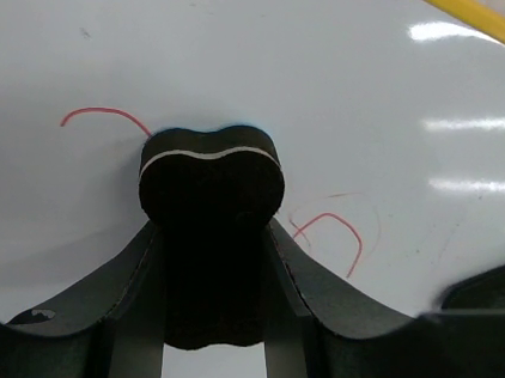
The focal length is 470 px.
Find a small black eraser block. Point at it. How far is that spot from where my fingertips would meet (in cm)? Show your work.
Where the fingertips would meet: at (215, 226), depth ≈ 14.9 cm
Small black eraser block: at (213, 180), depth ≈ 12.4 cm
Forward = object depth − fingertip depth = 12.4 − 14.9 = -2.5 cm
Right of the fingertips ≈ 0.0 cm
Down from the fingertips ≈ -1.5 cm
Distance = √(forward² + right² + down²) = √((-2.5)² + 0.0² + (-1.5)²) = 2.9 cm
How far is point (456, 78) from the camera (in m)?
0.14
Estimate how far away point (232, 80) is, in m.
0.13
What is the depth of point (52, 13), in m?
0.12
